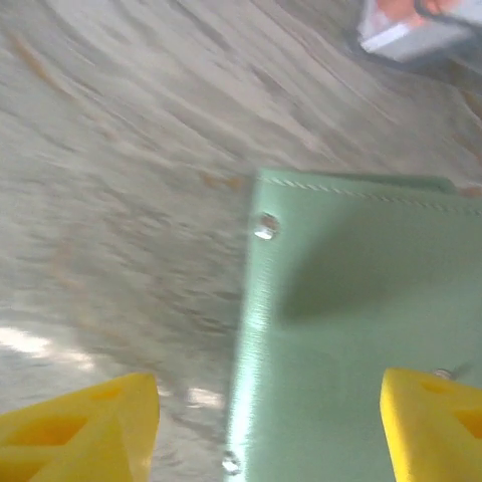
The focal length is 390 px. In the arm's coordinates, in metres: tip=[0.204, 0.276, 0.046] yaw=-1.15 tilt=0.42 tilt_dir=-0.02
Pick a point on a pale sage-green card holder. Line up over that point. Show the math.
Pale sage-green card holder: at (386, 331)
Spot straight below the gripper: (257, 361)
Gap right in the image ≈ 0.035 m
Gap up in the image ≈ 0.010 m
Image right, in the arm's axes = (cos(yaw), sin(yaw)) = (cos(-1.15), sin(-1.15)) = (0.408, -0.913)
Image up, in the arm's axes = (-sin(yaw), cos(yaw)) = (0.913, 0.408)
Move = gap right × image right + gap up × image up = 0.035 × (0.408, -0.913) + 0.010 × (0.913, 0.408) = (0.023, -0.028) m
Target = tip + move = (0.204, 0.276) + (0.023, -0.028) = (0.227, 0.248) m
Distance to move = √(0.023² + (-0.028)²) = 0.036 m
Lined up before the move (within 0.02 m)? 0.036 ≥ 0.02, so no
